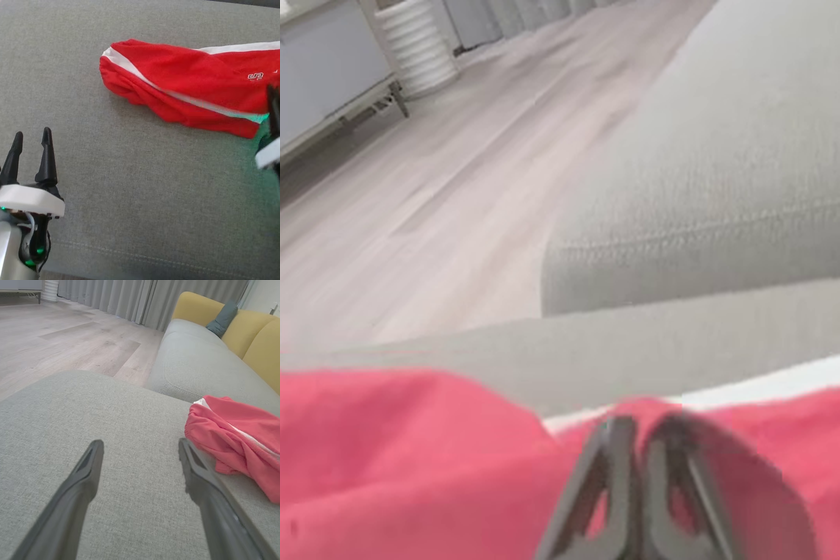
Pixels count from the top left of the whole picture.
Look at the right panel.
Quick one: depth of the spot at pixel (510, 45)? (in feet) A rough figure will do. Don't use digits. thirteen feet
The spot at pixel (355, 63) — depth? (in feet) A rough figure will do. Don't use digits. ten feet
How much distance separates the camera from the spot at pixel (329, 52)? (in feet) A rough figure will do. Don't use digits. ten feet
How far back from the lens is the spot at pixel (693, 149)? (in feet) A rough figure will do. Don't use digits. two feet
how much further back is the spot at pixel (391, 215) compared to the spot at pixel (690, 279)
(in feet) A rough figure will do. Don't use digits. five feet
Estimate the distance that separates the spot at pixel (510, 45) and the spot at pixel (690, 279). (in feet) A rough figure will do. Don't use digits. twelve feet
